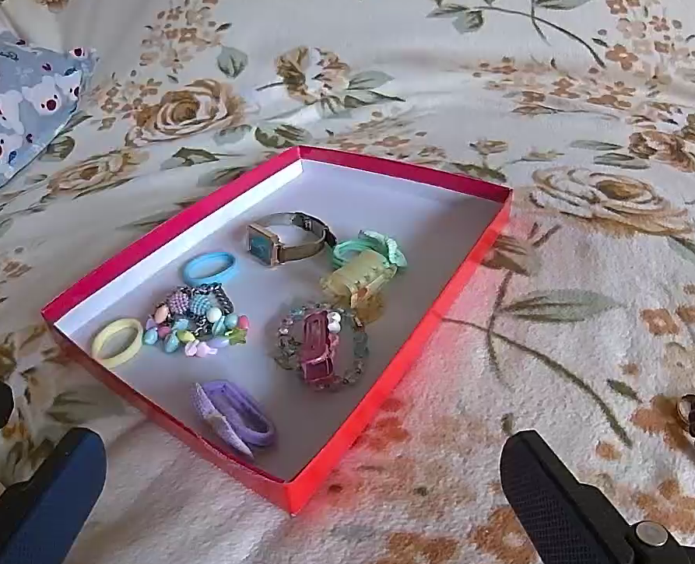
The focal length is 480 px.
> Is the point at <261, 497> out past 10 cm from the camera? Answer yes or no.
Yes
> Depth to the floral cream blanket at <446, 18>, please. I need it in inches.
21 in
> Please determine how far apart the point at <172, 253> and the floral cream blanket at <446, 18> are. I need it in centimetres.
45 cm
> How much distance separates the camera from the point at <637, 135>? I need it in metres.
0.45 m
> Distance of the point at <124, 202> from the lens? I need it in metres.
0.48 m
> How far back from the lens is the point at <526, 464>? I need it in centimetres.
10 cm
